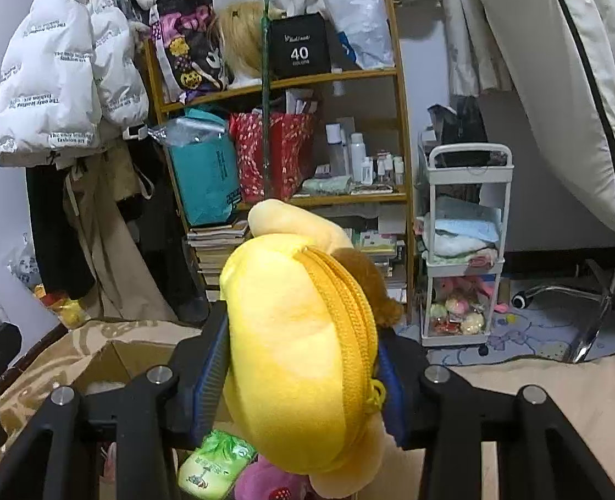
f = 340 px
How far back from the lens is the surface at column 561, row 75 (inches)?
16.6 inches
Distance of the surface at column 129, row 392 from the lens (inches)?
2.6 inches
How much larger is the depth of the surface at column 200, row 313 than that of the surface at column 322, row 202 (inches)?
10.4 inches
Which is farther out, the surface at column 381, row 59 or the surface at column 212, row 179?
The surface at column 212, row 179
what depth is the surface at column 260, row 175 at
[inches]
35.1 inches
